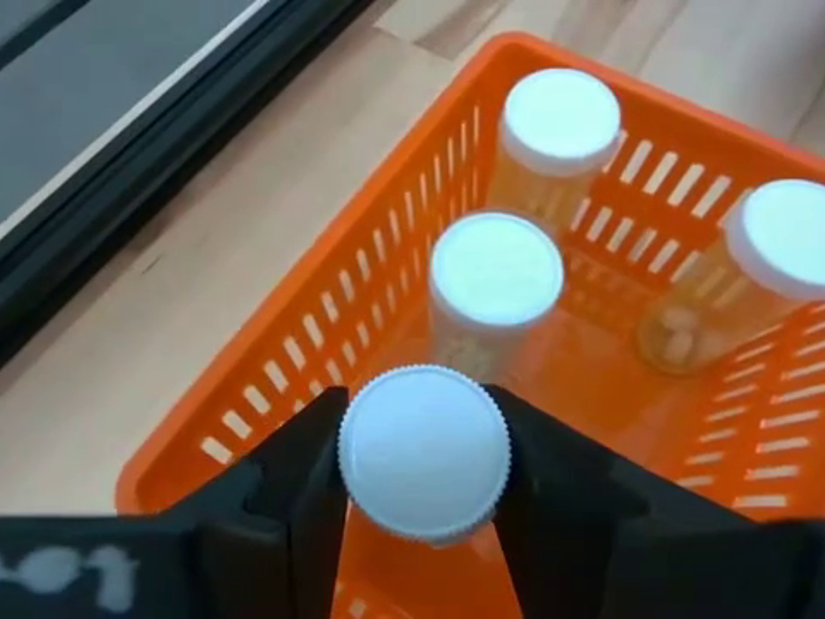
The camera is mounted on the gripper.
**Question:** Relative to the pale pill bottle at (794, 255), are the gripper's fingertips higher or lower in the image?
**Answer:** lower

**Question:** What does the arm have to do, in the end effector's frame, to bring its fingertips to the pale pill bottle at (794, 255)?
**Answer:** 75 mm right, 29 mm up, 11 mm forward

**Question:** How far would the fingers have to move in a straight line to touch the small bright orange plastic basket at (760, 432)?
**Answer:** about 86 mm

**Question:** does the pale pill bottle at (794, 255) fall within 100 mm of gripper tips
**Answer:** yep

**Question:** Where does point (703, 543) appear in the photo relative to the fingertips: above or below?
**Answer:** below

